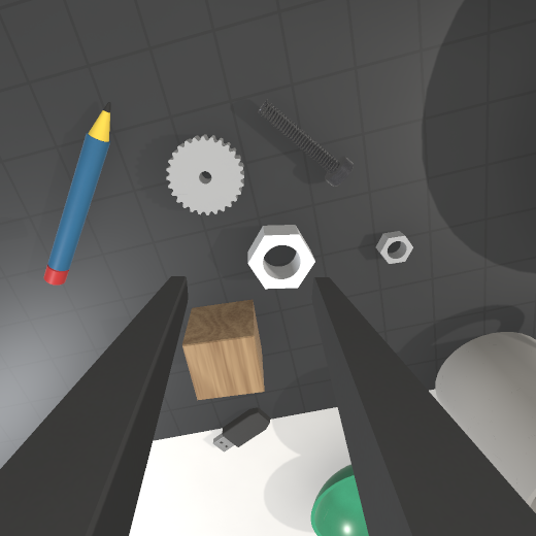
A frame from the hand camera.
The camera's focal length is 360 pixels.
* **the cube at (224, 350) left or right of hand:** Left.
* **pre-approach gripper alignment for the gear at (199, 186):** 2.6 cm left; 1.2 cm up.
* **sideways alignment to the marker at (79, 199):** 8.9 cm left.
